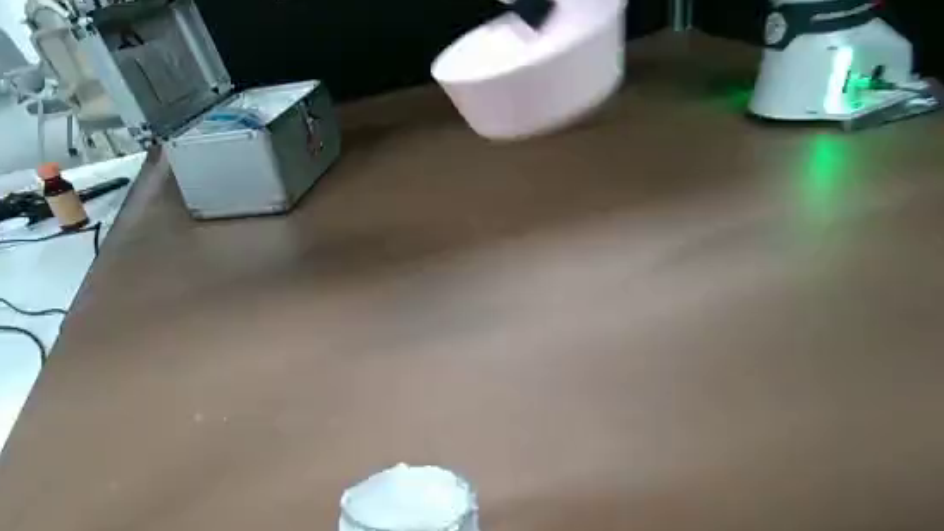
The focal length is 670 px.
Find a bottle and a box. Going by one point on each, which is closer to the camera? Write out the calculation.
Bottle: pixel (62, 199), depth ≈ 104.1 cm
Box: pixel (247, 152), depth ≈ 89.1 cm
Depths: 89.1 < 104.1
Closer: box
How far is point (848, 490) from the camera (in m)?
0.401
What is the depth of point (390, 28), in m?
1.377
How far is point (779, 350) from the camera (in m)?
0.516
